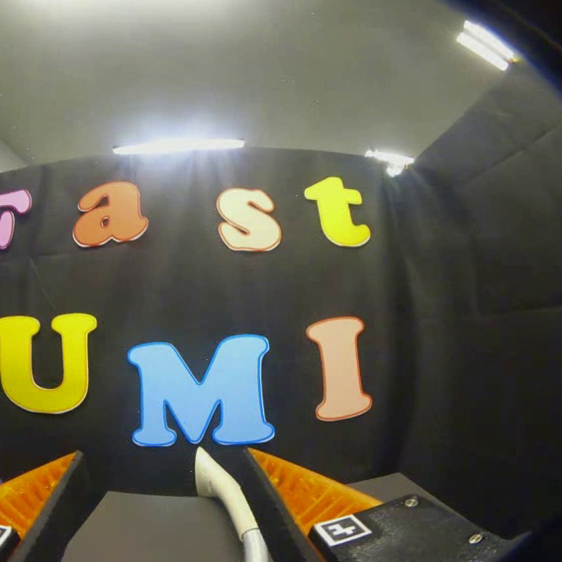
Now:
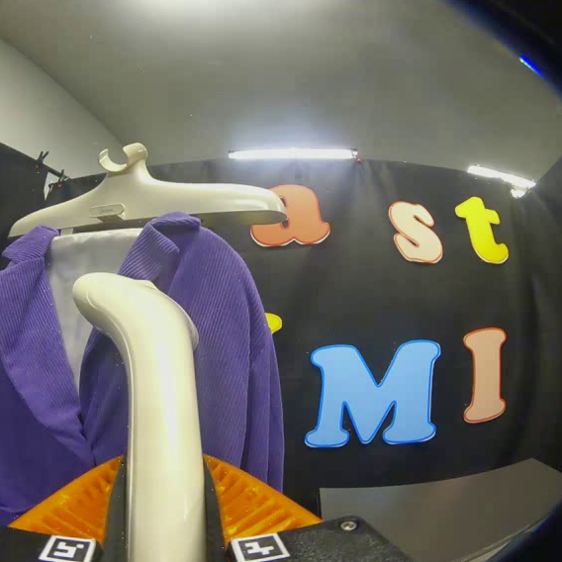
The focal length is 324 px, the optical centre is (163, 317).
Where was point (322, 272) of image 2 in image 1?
[140, 268]
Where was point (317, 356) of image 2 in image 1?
[133, 354]
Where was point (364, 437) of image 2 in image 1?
[192, 437]
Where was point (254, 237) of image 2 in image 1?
[75, 239]
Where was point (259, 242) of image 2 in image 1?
[80, 243]
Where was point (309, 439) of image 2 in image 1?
[136, 438]
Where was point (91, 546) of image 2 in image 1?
on the gripper
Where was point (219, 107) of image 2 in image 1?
[102, 107]
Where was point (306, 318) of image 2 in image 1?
[124, 315]
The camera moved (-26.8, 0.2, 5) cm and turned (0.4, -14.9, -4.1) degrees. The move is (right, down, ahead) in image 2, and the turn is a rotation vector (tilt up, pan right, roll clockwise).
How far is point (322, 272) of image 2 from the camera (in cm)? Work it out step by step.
In image 1: (140, 268)
Lens distortion: too large to triangulate
Depth ≈ 79.7 cm
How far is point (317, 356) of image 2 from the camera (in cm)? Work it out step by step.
In image 1: (133, 354)
Lens distortion: too large to triangulate
Depth ≈ 75.1 cm
